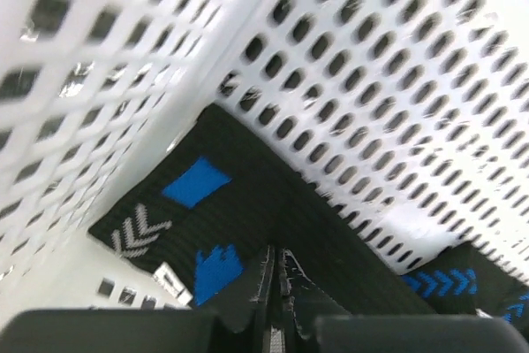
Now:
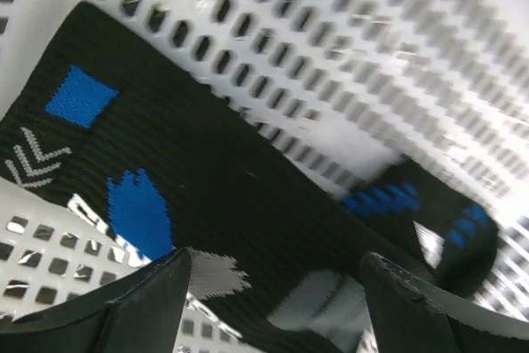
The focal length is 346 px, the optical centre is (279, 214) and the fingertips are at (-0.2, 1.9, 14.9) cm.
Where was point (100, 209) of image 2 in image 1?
[186, 280]
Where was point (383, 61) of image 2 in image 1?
[455, 157]
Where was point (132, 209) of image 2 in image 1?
[216, 283]
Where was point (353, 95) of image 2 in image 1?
[427, 187]
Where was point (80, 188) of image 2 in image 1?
[170, 258]
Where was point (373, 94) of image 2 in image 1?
[444, 186]
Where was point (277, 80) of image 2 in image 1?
[364, 172]
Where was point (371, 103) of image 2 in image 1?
[442, 194]
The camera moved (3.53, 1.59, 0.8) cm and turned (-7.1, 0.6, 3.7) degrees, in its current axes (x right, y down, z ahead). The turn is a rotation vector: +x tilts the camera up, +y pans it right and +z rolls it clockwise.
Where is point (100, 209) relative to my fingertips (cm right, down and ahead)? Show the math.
Same point in image 1: (186, 280)
Lens distortion: small
Corrected for the turn = (186, 280) rotated by (7.1, -0.6, -3.7) degrees = (187, 242)
Shift in x = 187 - 100 = 87 px
Pixels from centre = 187 - 279 = -92 px
Depth = (focal length × move right - pixels from centre × move ahead) / shift = (346 × 3.53 - (-92) × 0.8) / 87 = (1221.38 - (-73.6)) / 87 = 1294.98 / 87 = 14.9 cm
Right of the camera = (x - centre x) × depth / focal length = (100 - 279) × 14.9 / 346 = -7.7 cm
Down from the camera = (y - centre y) × depth / focal length = (209 - 214) × 14.9 / 346 = -0.2 cm
Offset = (right, down, depth) - fingertips = (-7.7, -0.2, 14.9) - (-0.2, 1.9, 14.9) = (-7.5, -2.1, 0.0) cm
Between the fingers? no
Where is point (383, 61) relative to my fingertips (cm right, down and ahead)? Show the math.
Same point in image 1: (455, 157)
Lens distortion: small
Corrected for the turn = (455, 157) rotated by (7.1, -0.6, -3.7) degrees = (450, 101)
Shift in x = 450 - 383 = 67 px
Pixels from centre = 450 - 279 = 171 px
Depth = (focal length × move right - pixels from centre × move ahead) / shift = (346 × 3.53 - 171 × 0.8) / 67 = (1221.38 - 136.8) / 67 = 1084.58 / 67 = 16.2 cm
Right of the camera = (x - centre x) × depth / focal length = (383 - 279) × 16.2 / 346 = 4.9 cm
Down from the camera = (y - centre y) × depth / focal length = (61 - 214) × 16.2 / 346 = -7.2 cm
Offset = (right, down, depth) - fingertips = (4.9, -7.2, 16.2) - (-0.2, 1.9, 14.9) = (5.1, -9.1, 1.3) cm
Between the fingers? no
